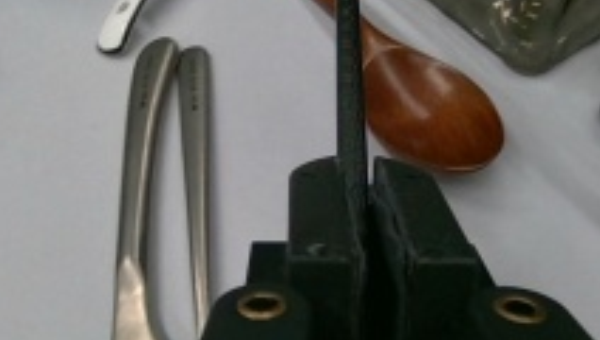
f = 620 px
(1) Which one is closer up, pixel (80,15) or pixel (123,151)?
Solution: Pixel (123,151).
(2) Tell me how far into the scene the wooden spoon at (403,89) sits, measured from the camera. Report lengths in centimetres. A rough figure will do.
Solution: 21 cm.
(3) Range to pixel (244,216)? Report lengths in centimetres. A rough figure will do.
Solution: 21 cm.
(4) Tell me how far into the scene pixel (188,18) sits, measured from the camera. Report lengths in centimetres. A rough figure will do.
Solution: 27 cm.
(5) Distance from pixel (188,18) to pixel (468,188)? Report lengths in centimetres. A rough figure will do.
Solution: 14 cm.
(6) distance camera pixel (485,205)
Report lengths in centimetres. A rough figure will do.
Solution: 20 cm.
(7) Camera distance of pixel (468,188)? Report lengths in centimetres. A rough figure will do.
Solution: 21 cm.
